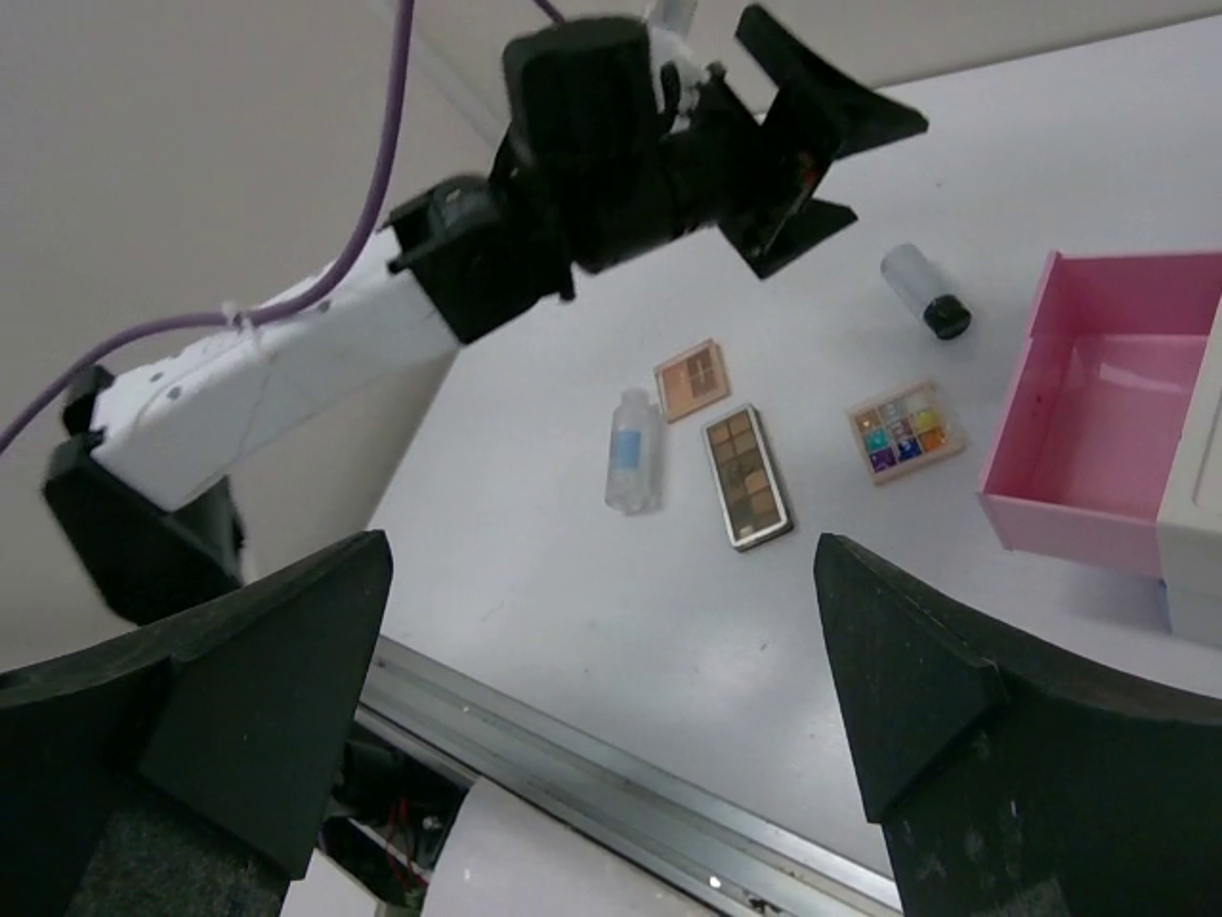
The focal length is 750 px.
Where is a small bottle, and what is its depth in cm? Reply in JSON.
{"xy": [638, 419], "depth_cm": 70.9}
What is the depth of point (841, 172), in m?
0.748
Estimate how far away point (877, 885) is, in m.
0.445
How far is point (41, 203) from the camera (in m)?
0.698
